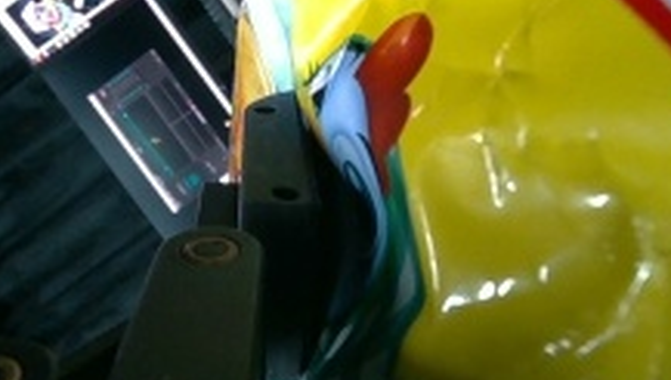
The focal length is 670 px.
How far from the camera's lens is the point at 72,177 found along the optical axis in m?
2.159

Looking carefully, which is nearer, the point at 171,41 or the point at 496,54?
the point at 496,54

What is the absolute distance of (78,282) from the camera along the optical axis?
2.201 meters

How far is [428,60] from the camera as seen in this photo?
79 millimetres

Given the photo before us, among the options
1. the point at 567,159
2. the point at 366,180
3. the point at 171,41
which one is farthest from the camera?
the point at 171,41

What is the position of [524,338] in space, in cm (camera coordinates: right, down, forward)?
(1.8, 1.4, 6.7)

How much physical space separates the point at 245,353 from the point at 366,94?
0.039 metres

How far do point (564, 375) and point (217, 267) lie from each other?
0.038 meters

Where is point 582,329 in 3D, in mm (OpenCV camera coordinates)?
(23, 13, 64)

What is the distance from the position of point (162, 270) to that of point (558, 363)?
1.67 inches

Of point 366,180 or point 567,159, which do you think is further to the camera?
point 366,180

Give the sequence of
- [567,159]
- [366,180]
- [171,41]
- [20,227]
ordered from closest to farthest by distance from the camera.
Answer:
1. [567,159]
2. [366,180]
3. [171,41]
4. [20,227]

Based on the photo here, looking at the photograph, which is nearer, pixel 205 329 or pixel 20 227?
pixel 205 329

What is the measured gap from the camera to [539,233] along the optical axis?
0.066 meters

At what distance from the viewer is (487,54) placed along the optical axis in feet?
0.236

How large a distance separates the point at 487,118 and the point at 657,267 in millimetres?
21

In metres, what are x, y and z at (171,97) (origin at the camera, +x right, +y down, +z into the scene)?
(-0.438, -0.248, 1.753)

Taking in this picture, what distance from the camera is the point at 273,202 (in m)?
0.094

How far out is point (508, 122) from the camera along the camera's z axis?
0.070 m

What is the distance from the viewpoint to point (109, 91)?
174.0cm

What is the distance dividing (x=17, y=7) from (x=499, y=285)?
73.20 inches

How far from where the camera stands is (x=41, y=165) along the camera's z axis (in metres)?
2.134
